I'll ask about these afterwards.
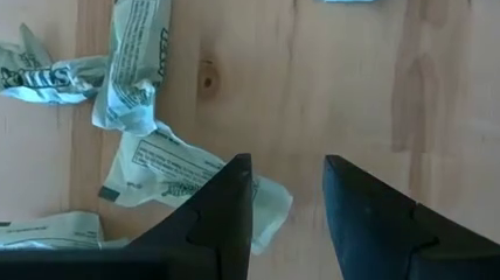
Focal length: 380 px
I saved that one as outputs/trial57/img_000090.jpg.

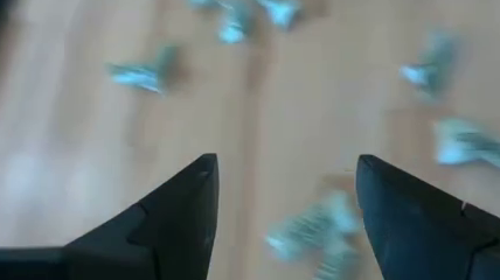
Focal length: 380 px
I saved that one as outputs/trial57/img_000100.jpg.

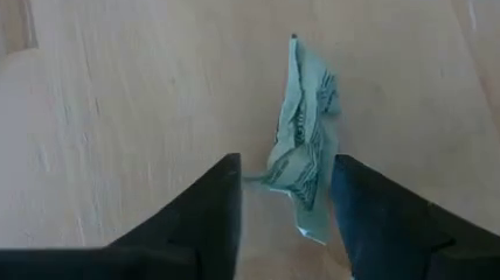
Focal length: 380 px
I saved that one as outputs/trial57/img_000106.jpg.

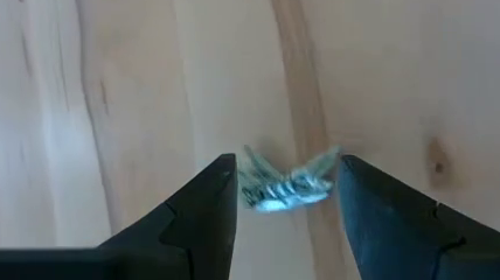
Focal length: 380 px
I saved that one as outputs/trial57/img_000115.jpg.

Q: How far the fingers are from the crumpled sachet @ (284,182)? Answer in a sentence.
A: Distance is 2.5cm.
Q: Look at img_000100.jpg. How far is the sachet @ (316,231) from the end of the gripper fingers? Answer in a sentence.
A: It measures 15.5cm.
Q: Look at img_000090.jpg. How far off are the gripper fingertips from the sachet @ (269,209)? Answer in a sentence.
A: I estimate 2.1cm.
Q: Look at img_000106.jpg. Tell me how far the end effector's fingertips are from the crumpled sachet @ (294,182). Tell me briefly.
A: Something like 0.7cm.
